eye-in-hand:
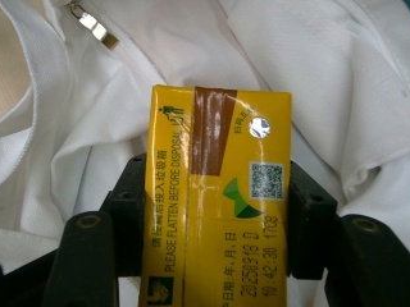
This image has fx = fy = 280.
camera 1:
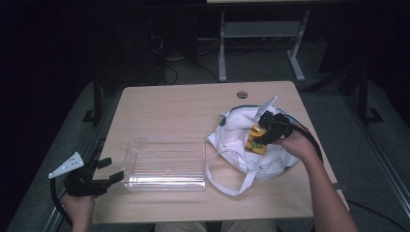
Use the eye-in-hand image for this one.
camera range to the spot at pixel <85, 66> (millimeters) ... 163
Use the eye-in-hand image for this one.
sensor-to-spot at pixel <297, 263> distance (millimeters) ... 72
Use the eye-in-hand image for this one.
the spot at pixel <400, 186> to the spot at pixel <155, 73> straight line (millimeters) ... 151
